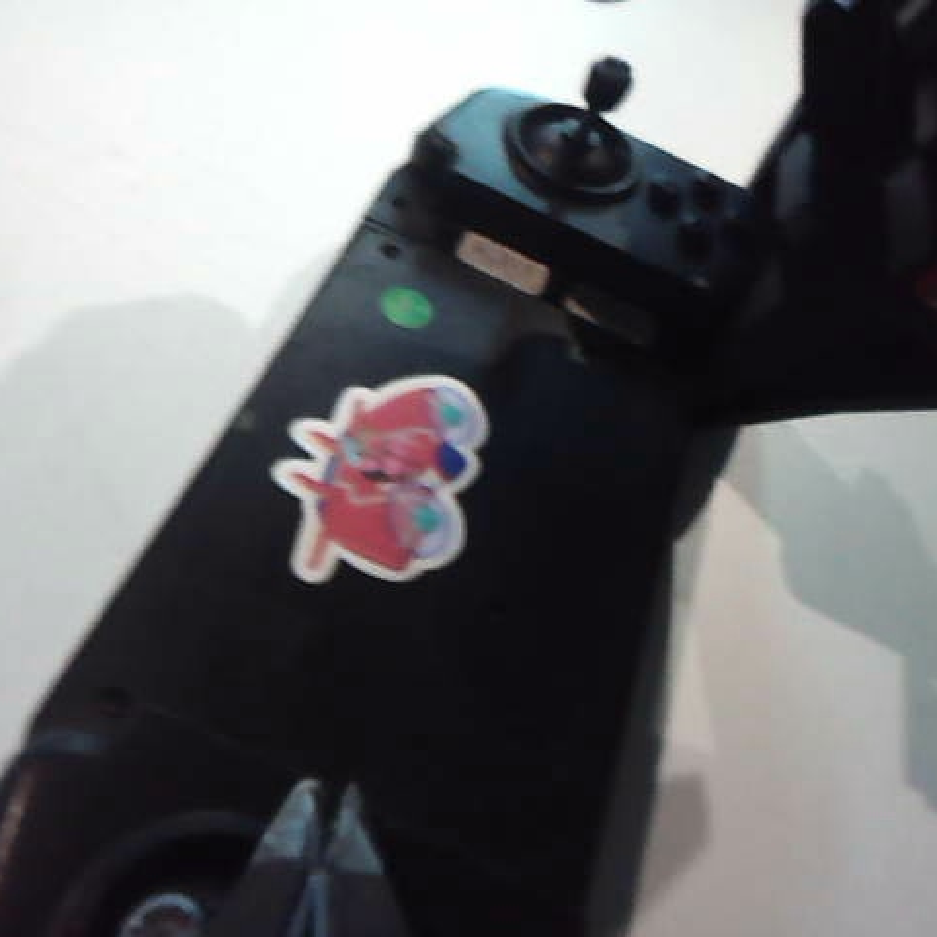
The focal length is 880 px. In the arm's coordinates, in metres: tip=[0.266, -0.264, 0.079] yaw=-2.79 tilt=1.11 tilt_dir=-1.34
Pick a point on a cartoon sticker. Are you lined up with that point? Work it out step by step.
Cartoon sticker: pixel (389, 463)
Going straight down, the gripper lands at: (262, 902)
Gap right in the image ≈ 0.012 m
Gap up in the image ≈ 0.067 m
Image right, in the arm's axes = (cos(yaw), sin(yaw)) = (cos(-2.79), sin(-2.79)) = (-0.939, -0.344)
Image up, in the arm's axes = (-sin(yaw), cos(yaw)) = (0.344, -0.939)
Move = gap right · image right + gap up · image up = 0.012 · (-0.939, -0.344) + 0.067 · (0.344, -0.939) = (0.012, -0.067) m
Goal = tip + move = (0.266, -0.264) + (0.012, -0.067) = (0.278, -0.331) m
Distance to move = √(0.012² + (-0.067)²) = 0.068 m
Lined up (within 0.02 m)? 0.068 ≥ 0.02, so no
